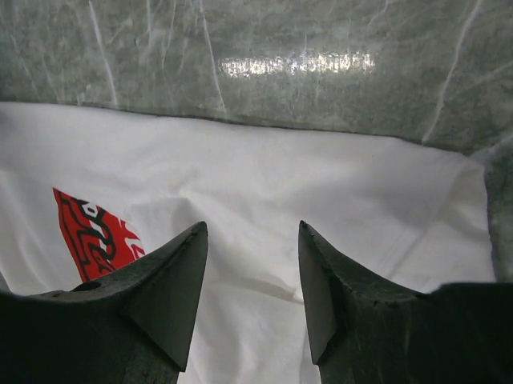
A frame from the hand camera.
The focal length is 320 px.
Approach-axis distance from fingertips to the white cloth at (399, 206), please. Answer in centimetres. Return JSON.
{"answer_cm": 2.7}
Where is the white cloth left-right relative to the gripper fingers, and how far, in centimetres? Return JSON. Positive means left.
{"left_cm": -8.3}
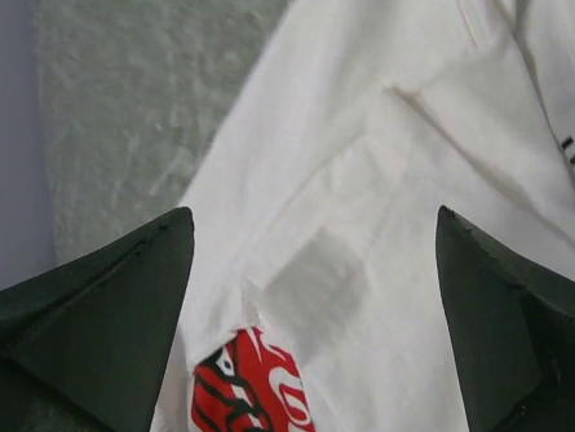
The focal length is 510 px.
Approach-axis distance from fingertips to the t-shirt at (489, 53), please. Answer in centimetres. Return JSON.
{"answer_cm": 4.9}
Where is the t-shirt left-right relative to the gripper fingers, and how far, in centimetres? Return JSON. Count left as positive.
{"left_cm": -5.6}
